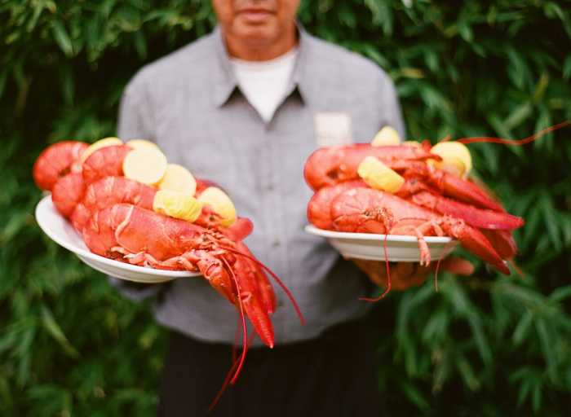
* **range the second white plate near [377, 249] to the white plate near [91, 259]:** 41 centimetres
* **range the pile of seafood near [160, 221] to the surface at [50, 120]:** 89 centimetres
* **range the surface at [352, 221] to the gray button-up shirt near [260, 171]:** 28 centimetres
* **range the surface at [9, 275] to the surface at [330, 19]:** 94 centimetres
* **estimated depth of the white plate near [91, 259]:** 115 centimetres
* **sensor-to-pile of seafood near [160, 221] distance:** 116 centimetres
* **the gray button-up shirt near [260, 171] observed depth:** 143 centimetres
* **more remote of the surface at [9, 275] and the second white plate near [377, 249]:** the surface at [9, 275]
